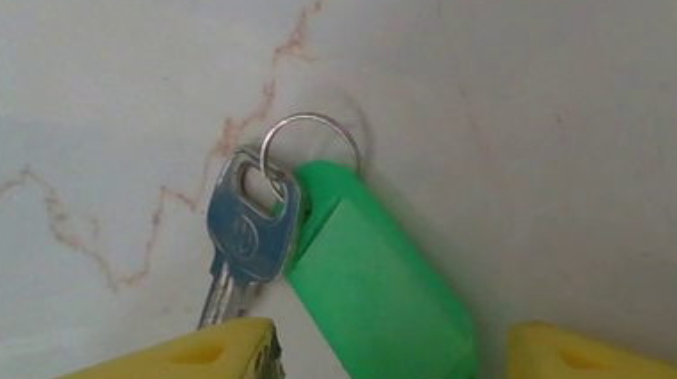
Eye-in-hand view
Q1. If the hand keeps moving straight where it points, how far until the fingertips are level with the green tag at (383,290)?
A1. 0.5 inches

